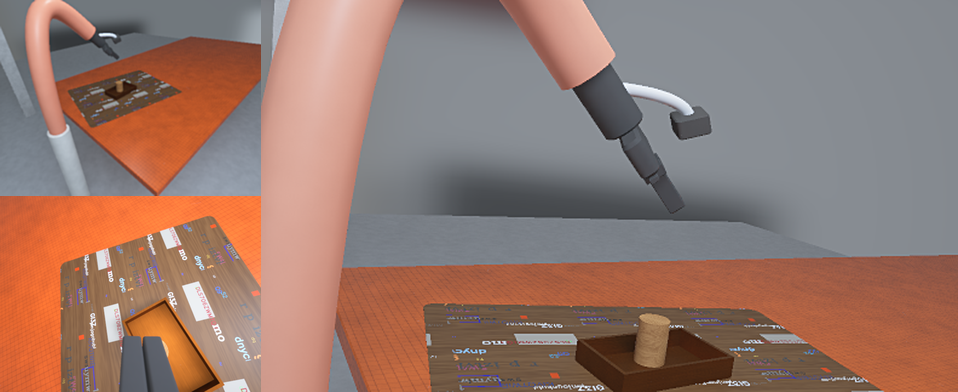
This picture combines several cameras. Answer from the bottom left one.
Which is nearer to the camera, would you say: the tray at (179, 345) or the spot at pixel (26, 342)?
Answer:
The tray at (179, 345) sits closer.
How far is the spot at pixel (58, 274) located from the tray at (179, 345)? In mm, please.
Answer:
The distance is about 367 millimeters.
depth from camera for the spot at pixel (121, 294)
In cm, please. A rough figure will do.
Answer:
32 centimeters.
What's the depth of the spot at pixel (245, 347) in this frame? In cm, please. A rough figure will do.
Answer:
Around 24 centimeters.
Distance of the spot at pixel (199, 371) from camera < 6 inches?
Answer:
No
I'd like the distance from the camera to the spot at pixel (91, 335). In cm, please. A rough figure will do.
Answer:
Somewhere near 30 centimeters.
